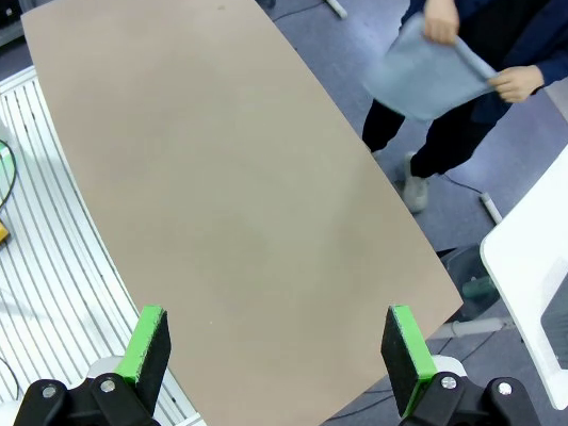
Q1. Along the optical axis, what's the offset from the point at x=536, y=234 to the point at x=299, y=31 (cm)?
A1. ~119.9 centimeters

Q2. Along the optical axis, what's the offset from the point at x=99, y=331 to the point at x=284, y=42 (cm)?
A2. ~19.6 centimeters

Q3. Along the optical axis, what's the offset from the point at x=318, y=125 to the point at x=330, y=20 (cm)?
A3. ~140.0 centimeters

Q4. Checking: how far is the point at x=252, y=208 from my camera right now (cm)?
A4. ~75.3 centimeters

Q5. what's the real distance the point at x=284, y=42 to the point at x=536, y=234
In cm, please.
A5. ~88.4 centimeters

